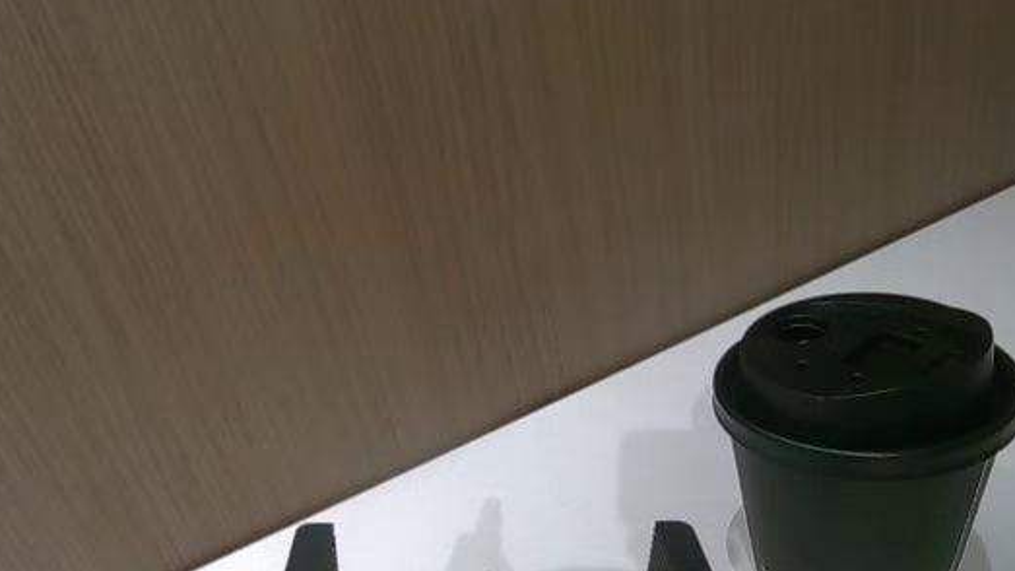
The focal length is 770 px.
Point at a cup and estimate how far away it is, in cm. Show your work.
Position in the image: (866, 406)
Opposite edges: (714, 397), (975, 508)
Apparent size = sqrt((975 - 714)**2 + (508 - 397)**2) = 284 px
Actual size ~ 8.5 cm
Distance = focal length * actual size / apparent size = 770 * 8.5 / 284 = 23.0 cm
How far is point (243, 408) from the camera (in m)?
0.37
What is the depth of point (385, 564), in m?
0.37
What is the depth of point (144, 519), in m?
0.37
